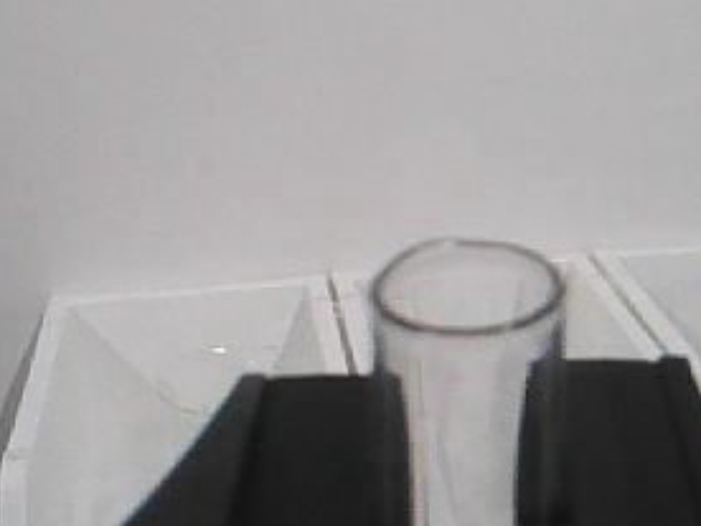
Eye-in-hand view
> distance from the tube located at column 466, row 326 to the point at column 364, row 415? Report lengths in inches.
0.5 inches
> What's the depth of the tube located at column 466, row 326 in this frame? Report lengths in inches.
4.5 inches
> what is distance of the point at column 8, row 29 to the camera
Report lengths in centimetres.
66.9 centimetres
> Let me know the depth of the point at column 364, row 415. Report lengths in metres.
0.109 metres
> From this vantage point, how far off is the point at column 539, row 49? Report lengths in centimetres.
70.8 centimetres
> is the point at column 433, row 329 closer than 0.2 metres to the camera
yes
